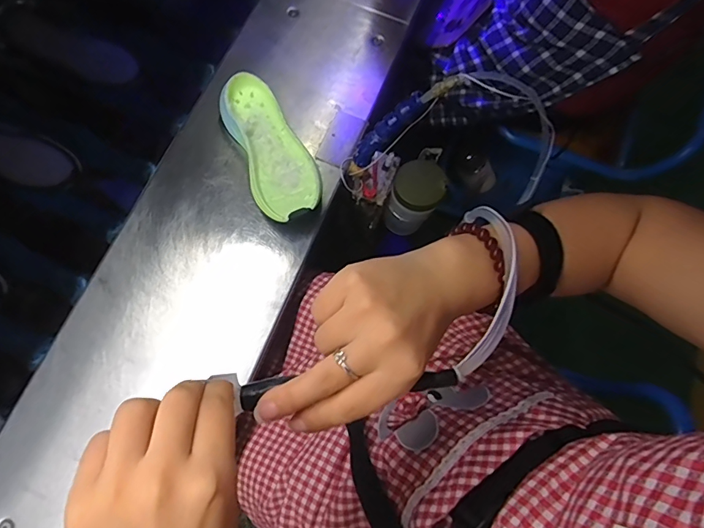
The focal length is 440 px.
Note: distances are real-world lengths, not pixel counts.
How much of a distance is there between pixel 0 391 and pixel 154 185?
0.337 m

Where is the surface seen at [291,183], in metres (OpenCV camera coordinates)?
(-0.080, -0.106, 0.572)

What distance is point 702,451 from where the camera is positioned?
0.230 m

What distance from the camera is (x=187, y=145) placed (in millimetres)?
594

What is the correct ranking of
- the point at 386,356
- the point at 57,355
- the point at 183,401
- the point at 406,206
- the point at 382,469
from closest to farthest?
the point at 183,401
the point at 386,356
the point at 382,469
the point at 57,355
the point at 406,206

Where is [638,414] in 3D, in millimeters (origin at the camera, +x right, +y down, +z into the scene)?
(348, 185, 580)

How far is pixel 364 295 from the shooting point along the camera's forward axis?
236 mm

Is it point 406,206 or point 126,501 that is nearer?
point 126,501

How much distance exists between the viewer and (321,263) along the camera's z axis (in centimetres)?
78.3

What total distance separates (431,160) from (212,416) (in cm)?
54.4

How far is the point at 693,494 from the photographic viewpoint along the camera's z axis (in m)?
0.217

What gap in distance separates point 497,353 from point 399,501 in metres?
0.188

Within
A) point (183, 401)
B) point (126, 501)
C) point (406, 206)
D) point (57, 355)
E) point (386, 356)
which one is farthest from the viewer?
point (406, 206)

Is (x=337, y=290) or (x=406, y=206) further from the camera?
(x=406, y=206)

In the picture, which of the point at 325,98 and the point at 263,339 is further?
the point at 325,98

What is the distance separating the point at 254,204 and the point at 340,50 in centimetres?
29.6

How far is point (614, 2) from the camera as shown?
0.710m

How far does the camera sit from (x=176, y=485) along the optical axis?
0.170 metres

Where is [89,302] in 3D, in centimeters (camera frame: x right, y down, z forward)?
(-32.5, 4.8, 51.2)

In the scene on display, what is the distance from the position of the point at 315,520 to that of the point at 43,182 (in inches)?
22.12

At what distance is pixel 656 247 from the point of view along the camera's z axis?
12.12 inches

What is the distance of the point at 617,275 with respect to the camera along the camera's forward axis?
33.3 centimetres

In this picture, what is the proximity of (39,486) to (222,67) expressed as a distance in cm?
59.3
